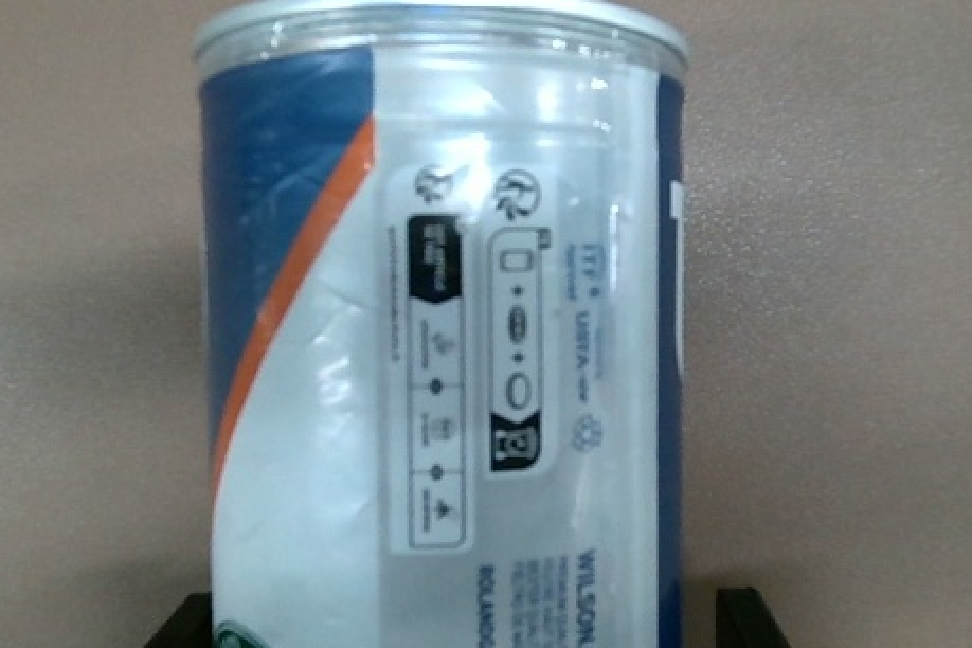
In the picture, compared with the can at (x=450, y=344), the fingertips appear lower.
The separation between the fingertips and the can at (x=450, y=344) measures 8.3 cm.
